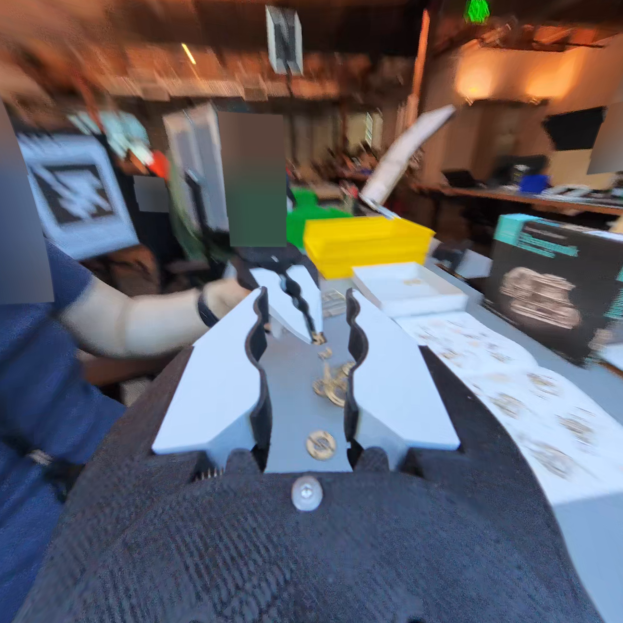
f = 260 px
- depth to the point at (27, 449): 23.1 cm.
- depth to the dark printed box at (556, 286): 37.0 cm.
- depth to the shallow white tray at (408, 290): 59.6 cm.
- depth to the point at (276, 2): 361.7 cm.
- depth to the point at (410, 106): 443.2 cm.
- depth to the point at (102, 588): 4.0 cm.
